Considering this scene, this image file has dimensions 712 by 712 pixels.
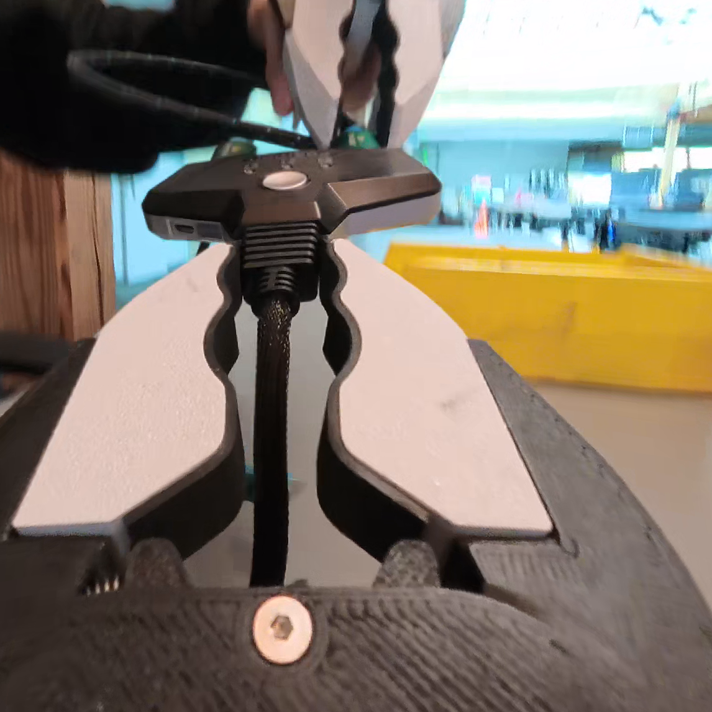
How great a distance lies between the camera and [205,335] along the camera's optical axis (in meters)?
0.09

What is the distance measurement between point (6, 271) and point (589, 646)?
1.06 meters

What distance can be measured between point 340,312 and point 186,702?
0.07m

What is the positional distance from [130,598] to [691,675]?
0.06 metres

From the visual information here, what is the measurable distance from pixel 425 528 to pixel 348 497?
1.2 centimetres

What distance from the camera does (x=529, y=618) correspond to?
0.06 metres

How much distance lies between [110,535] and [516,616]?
4.7 centimetres

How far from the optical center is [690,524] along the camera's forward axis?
29.7 centimetres

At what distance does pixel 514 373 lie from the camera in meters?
0.09

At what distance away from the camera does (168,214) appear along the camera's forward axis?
152mm

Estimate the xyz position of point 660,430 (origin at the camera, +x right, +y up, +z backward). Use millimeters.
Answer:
(211, -46, -407)

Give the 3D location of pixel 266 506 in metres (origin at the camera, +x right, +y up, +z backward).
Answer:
(-0.020, -0.030, -0.107)

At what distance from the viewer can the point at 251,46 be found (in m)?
0.30

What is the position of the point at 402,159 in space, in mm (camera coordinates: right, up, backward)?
(15, 69, -170)

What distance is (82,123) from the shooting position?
316mm

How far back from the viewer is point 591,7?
4.92 m

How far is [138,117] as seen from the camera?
319 mm
